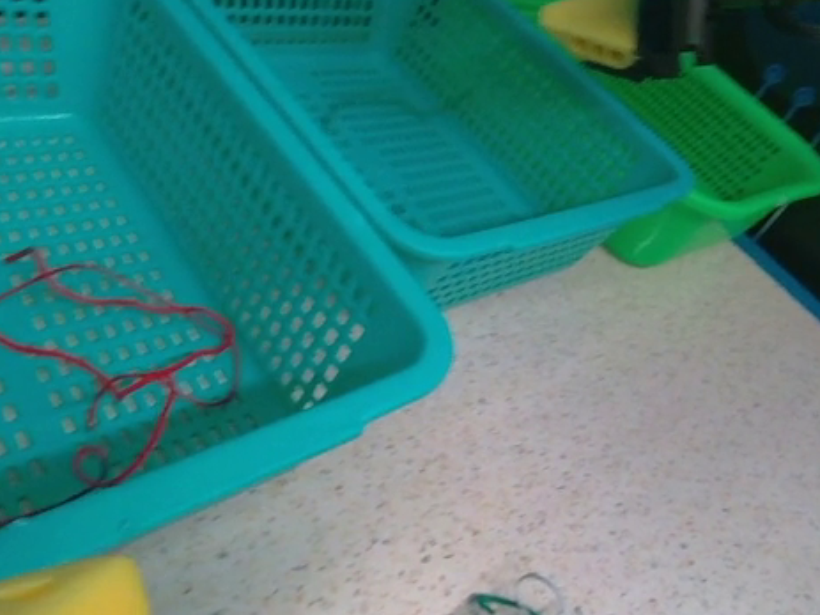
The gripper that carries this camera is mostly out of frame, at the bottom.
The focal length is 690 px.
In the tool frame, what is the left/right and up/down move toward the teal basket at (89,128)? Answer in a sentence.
The planar move that aligns the end effector with the teal basket at (89,128) is 0.246 m left and 0.000 m up.
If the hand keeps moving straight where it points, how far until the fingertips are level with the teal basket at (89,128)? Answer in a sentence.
In the pointing direction, the distance still to close between the jaws and the teal basket at (89,128) is 0.363 m.
